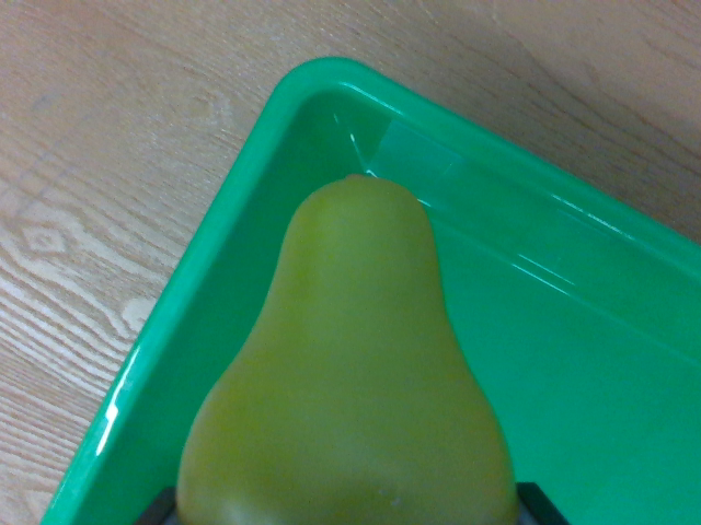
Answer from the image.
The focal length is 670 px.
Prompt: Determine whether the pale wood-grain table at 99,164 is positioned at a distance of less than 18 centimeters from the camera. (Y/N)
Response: N

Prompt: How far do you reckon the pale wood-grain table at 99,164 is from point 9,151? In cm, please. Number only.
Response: 5.3

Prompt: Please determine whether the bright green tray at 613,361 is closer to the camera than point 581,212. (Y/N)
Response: N

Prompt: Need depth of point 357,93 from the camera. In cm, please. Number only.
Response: 24.6

